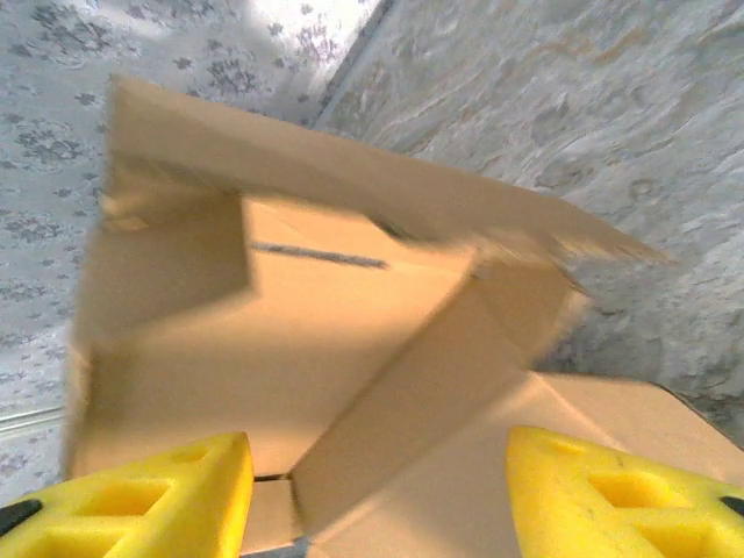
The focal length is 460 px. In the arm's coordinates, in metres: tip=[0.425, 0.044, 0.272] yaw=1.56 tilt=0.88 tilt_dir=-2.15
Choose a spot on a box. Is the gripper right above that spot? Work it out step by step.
Box: pixel (350, 302)
Going straight down, the gripper lands at: (679, 328)
Error right in the image ≈ -0.092 m
Error up in the image ≈ 0.023 m
Image right, in the arm's axes = (cos(yaw), sin(yaw)) = (cos(1.56), sin(1.56)) = (0.011, 1.000)
Image up, in the arm's axes = (-sin(yaw), cos(yaw)) = (-1.000, 0.011)
Move = error right × image right + error up × image up = -0.092 × (0.011, 1.000) + 0.023 × (-1.000, 0.011) = (-0.024, -0.092) m
New position = tip + move = (0.425, 0.044) + (-0.024, -0.092) = (0.401, -0.048) m
Distance to move = √((-0.024)² + (-0.092)²) = 0.095 m
Lined up (within 0.02 m)? 0.095 ≥ 0.02, so no
